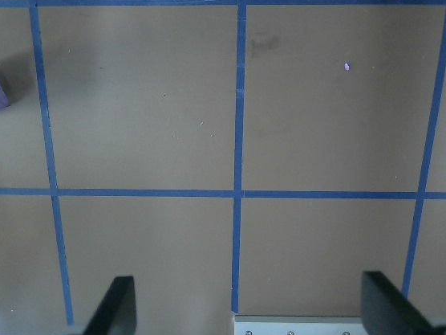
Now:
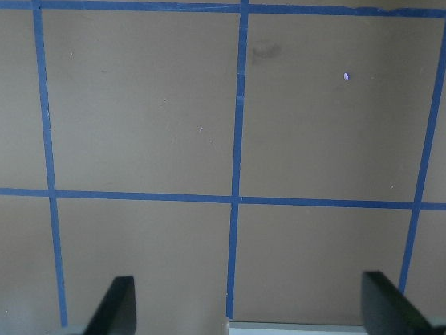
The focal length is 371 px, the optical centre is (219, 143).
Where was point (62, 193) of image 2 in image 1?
[64, 191]
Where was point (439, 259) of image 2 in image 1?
[445, 248]
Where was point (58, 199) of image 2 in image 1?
[60, 198]
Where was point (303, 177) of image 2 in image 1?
[306, 170]
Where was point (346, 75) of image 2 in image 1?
[346, 65]
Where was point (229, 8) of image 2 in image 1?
[226, 0]
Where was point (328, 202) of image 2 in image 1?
[331, 193]
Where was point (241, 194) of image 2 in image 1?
[243, 188]
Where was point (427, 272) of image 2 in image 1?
[433, 262]
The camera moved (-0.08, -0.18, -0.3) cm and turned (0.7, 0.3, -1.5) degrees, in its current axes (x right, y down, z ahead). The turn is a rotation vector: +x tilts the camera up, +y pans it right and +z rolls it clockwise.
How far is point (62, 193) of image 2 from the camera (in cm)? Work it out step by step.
In image 1: (64, 191)
Lens distortion: small
With the camera's turn undone = (64, 191) rotated by (-0.7, -0.3, 1.5) degrees = (60, 192)
Shift in x = 60 - 62 = -2 px, too small to triangulate
Estimated depth ≈ 49.4 cm
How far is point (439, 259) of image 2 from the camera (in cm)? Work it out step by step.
In image 1: (445, 248)
Lens distortion: small
With the camera's turn undone = (445, 248) rotated by (-0.7, -0.3, 1.5) degrees = (440, 258)
Shift in x = 440 - 439 = 1 px, too small to triangulate
Estimated depth ≈ 50.4 cm
